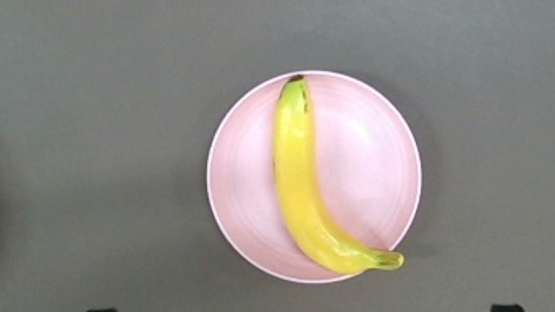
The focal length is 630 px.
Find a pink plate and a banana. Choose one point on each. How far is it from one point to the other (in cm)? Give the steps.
Pink plate: at (369, 168), depth ≈ 59.4 cm
Banana: at (313, 225), depth ≈ 56.0 cm
Gap in the image plane ≈ 7.0 cm
Depth gap = 59.4 − 56.0 = 3.4 cm
Distance = √(gap in the image plane² + depth gap²) = √(7.0² + 3.4²) = 7.8 cm
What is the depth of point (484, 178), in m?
0.60
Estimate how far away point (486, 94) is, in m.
0.59
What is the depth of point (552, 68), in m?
0.59
